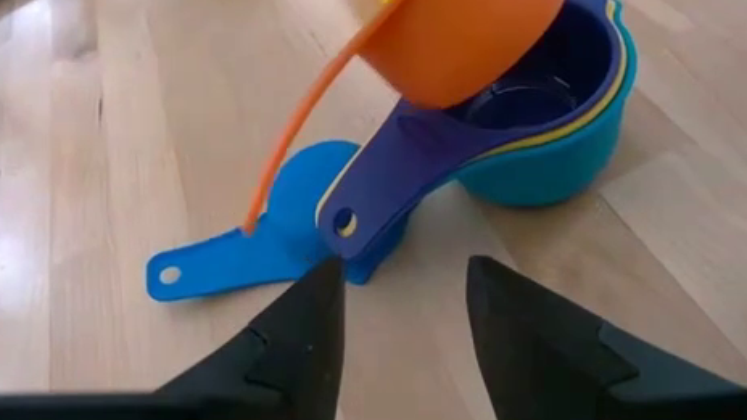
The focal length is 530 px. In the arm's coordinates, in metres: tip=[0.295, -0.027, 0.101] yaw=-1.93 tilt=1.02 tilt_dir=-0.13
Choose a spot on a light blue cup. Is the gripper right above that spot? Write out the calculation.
Light blue cup: at (557, 161)
Spot straight below the gripper: (489, 406)
Gap right in the picture ≈ 0.041 m
Gap up in the picture ≈ 0.075 m
Picture right, in the arm's axes = (cos(yaw), sin(yaw)) = (cos(-1.93), sin(-1.93)) = (-0.352, -0.936)
Picture up, in the arm's axes = (-sin(yaw), cos(yaw)) = (0.936, -0.352)
Move = gap right × picture right + gap up × picture up = 0.041 × (-0.352, -0.936) + 0.075 × (0.936, -0.352) = (0.056, -0.065) m
Target = tip + move = (0.295, -0.027) + (0.056, -0.065) = (0.351, -0.092) m
Distance to move = √(0.056² + (-0.065)²) = 0.086 m
Lined up (within 0.02 m)? 0.086 ≥ 0.02, so no
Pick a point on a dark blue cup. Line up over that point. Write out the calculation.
Dark blue cup: at (533, 89)
Spot straight below the gripper: (489, 406)
Gap right in the picture ≈ 0.041 m
Gap up in the picture ≈ 0.133 m
Picture right, in the arm's axes = (cos(yaw), sin(yaw)) = (cos(-1.93), sin(-1.93)) = (-0.352, -0.936)
Picture up, in the arm's axes = (-sin(yaw), cos(yaw)) = (0.936, -0.352)
Move = gap right × picture right + gap up × picture up = 0.041 × (-0.352, -0.936) + 0.133 × (0.936, -0.352) = (0.110, -0.085) m
Target = tip + move = (0.295, -0.027) + (0.110, -0.085) = (0.405, -0.112) m
Distance to move = √(0.110² + (-0.085)²) = 0.139 m
Lined up to begin with (within 0.02 m)? 0.139 ≥ 0.02, so no
